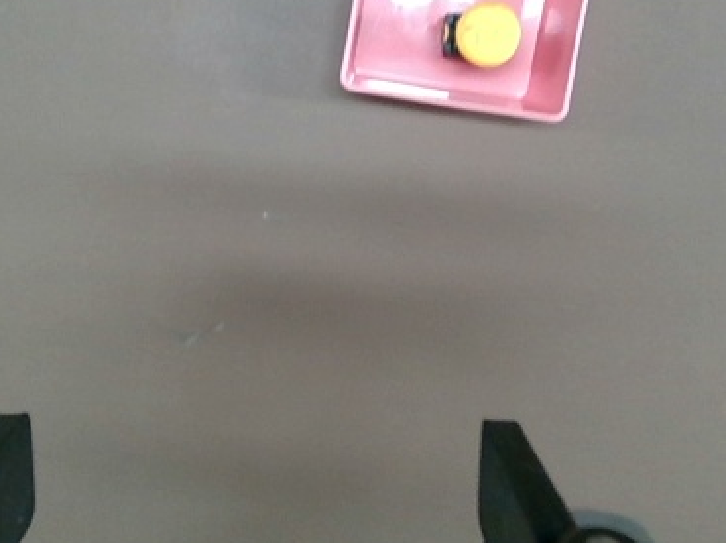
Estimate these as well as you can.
Query: I want the one farther from the camera, the button at (484, 34) or the box at (384, 22).
Result: The box.
Query: Ignore everything else; how wide is the button at (484, 34)?
Result: 1.6 inches.
